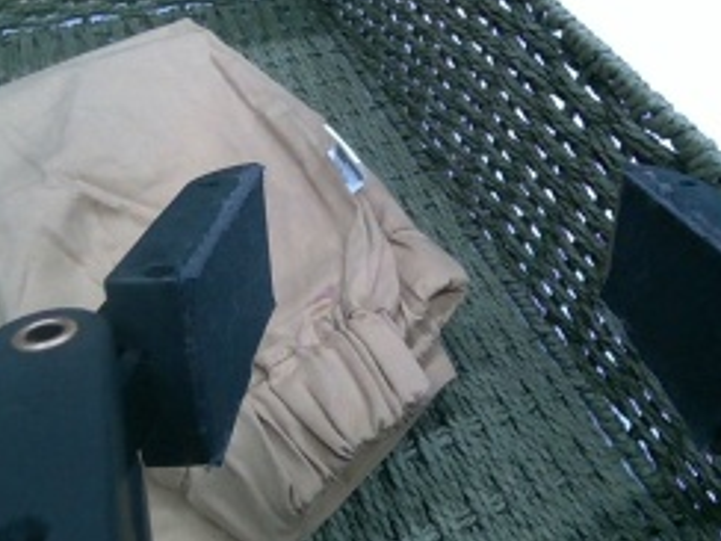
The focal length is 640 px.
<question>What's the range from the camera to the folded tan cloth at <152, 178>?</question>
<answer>~24.7 cm</answer>
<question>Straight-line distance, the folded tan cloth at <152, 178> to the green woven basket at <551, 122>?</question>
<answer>~14.8 cm</answer>
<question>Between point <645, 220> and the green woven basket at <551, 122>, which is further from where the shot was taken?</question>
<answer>the green woven basket at <551, 122></answer>
